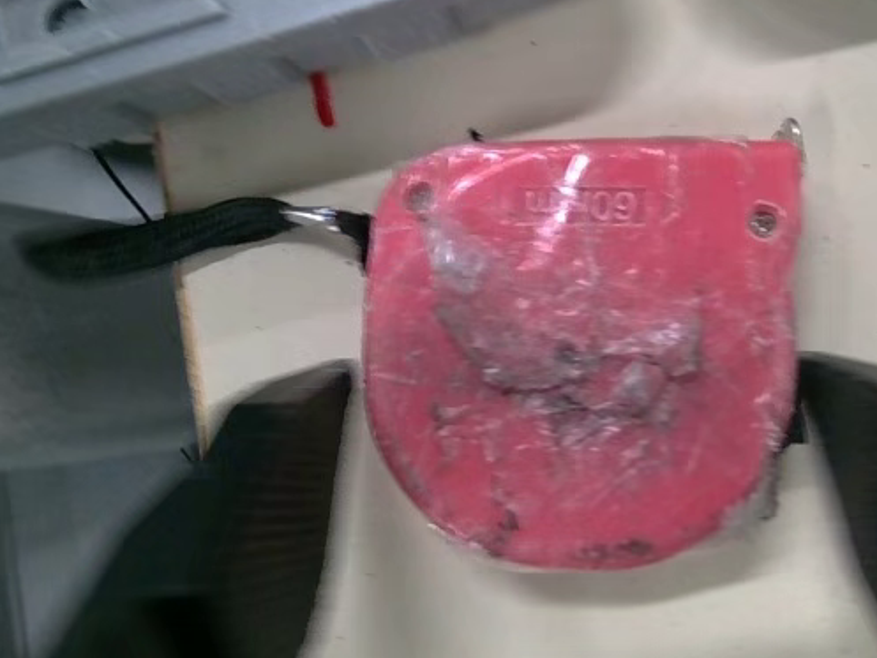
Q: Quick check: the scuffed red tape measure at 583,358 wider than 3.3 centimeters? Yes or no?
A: Yes
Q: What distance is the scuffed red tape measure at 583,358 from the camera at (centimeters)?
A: ~8.8 centimeters
